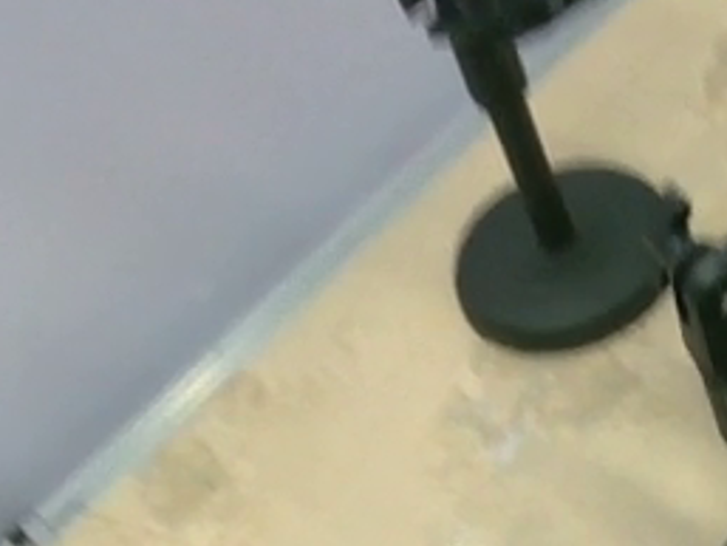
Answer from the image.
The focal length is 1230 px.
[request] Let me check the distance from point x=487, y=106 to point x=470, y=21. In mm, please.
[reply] 107mm
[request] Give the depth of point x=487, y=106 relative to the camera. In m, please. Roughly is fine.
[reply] 0.51m
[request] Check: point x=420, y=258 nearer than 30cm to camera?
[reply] no
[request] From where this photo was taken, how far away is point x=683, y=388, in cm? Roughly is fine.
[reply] 52cm
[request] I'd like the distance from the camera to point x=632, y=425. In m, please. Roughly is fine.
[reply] 0.52m
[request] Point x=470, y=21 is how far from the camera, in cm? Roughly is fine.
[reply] 40cm
